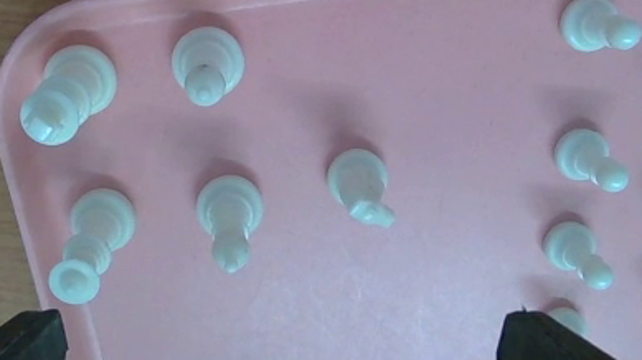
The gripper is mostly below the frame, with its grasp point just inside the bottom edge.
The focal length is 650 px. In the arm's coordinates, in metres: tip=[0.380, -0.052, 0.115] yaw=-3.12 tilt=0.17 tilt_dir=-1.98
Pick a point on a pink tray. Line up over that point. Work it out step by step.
Pink tray: pixel (418, 101)
Going straight down, the gripper lands at: (260, 142)
Gap right in the image ≈ 0.046 m
Gap up in the image ≈ 0.011 m
Image right, in the arm's axes = (cos(yaw), sin(yaw)) = (cos(-3.12), sin(-3.12)) = (-1.000, -0.022)
Image up, in the arm's axes = (-sin(yaw), cos(yaw)) = (0.022, -1.000)
Move = gap right × image right + gap up × image up = 0.046 × (-1.000, -0.022) + 0.011 × (0.022, -1.000) = (-0.046, -0.012) m
Target = tip + move = (0.380, -0.052) + (-0.046, -0.012) = (0.334, -0.064) m
Distance to move = √((-0.046)² + (-0.012)²) = 0.048 m
Lined up before moving (within 0.02 m)? 0.048 ≥ 0.02, so no
